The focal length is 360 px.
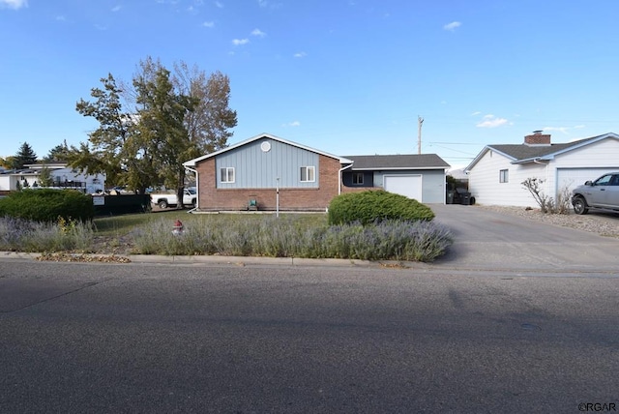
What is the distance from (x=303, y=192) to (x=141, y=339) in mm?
17371

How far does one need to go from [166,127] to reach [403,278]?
23.3 m

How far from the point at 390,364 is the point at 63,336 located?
3562 millimetres

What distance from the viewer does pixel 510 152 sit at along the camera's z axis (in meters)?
22.8

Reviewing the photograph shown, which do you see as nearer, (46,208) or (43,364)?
(43,364)

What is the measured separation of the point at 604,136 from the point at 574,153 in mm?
1357

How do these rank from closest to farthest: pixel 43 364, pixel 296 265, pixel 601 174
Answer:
pixel 43 364 → pixel 296 265 → pixel 601 174

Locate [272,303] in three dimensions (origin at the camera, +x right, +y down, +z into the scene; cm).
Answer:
(-53, 137, 515)

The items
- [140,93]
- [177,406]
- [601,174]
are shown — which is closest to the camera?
[177,406]

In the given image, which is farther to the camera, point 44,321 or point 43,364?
point 44,321

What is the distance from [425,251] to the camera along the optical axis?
7.63 m

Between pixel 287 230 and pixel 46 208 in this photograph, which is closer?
pixel 287 230

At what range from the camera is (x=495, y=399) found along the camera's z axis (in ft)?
9.29

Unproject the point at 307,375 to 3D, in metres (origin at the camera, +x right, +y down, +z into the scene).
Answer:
(-0.02, 1.49, 3.19)

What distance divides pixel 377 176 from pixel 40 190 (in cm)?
2061

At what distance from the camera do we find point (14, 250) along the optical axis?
909cm

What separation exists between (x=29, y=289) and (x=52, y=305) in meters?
1.24

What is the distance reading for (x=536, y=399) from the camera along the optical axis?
112 inches

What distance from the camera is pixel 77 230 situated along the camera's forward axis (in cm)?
987

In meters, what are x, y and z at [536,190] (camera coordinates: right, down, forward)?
(10.96, -0.82, 17.47)

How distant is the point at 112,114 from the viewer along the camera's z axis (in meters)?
26.2

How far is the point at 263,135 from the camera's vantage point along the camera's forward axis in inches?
826

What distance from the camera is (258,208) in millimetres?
21219
